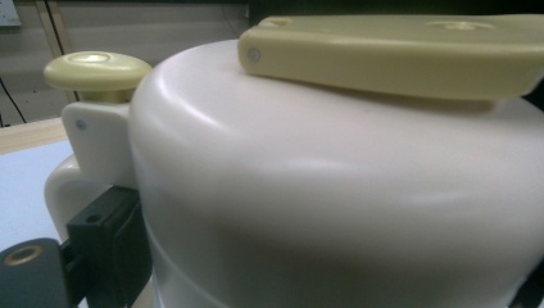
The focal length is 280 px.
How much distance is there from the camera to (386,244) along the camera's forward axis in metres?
0.04

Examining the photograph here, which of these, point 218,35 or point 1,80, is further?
point 218,35

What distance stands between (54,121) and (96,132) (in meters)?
0.29

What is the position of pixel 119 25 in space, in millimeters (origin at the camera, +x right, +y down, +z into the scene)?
(-629, -534, 1141)

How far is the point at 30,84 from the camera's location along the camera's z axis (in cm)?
102.4

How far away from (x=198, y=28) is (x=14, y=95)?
2.551ft

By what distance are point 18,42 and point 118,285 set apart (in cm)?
129.2

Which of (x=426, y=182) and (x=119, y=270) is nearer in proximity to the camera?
(x=426, y=182)

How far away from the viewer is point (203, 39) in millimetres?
1388

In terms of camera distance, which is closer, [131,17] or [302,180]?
[302,180]

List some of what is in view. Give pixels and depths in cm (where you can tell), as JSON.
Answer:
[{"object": "yellow knob", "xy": [96, 71], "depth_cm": 7.3}, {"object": "white wall", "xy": [157, 18], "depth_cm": 121.7}, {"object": "flat yellow handle", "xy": [398, 54]}]

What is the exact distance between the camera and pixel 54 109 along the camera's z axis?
3.683 feet

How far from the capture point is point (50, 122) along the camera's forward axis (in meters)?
0.30

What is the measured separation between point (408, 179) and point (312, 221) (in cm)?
1.7

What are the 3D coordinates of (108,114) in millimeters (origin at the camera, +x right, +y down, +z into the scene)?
(-43, -10, 73)

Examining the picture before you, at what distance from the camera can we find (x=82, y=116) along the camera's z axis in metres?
0.07

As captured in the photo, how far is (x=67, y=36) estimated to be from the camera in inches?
41.27

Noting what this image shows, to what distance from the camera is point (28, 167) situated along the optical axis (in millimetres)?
199
